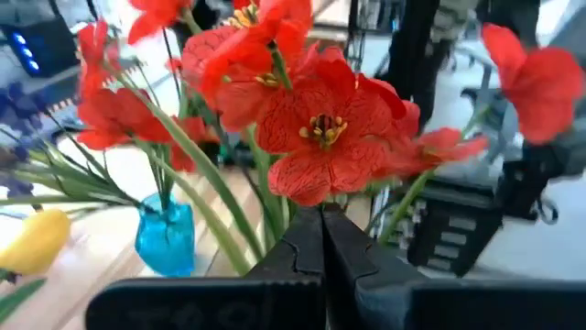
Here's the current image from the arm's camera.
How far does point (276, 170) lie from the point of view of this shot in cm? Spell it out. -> Ten centimetres.
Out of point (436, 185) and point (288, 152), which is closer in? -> Point (288, 152).
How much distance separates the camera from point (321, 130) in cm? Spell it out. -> Ten centimetres.
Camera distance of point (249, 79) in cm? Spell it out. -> Ten centimetres.
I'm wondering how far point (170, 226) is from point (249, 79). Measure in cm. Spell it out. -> Thirty-four centimetres.
